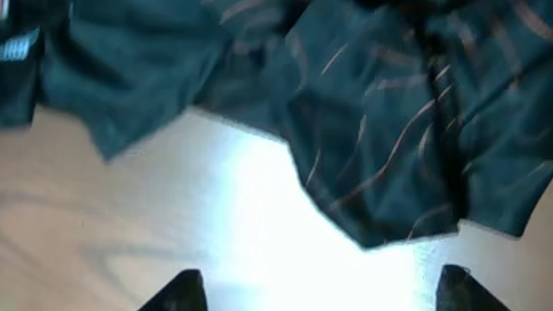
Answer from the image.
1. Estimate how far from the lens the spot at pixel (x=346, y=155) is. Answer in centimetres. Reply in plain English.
The spot at pixel (x=346, y=155) appears at a camera distance of 29.8 cm.
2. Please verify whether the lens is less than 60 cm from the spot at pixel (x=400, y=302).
yes
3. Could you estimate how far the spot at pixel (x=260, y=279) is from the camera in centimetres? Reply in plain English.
Along the camera's viewing axis, the spot at pixel (x=260, y=279) is 37.7 cm out.
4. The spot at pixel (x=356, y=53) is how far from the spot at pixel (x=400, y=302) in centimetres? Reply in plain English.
The 3D distance between the spot at pixel (x=400, y=302) and the spot at pixel (x=356, y=53) comes to 17.2 cm.
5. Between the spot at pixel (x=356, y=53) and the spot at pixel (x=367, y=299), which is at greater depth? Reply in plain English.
Out of the spot at pixel (x=356, y=53) and the spot at pixel (x=367, y=299), the one further from the camera is the spot at pixel (x=367, y=299).
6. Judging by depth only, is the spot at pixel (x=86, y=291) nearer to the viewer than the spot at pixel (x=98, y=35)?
no
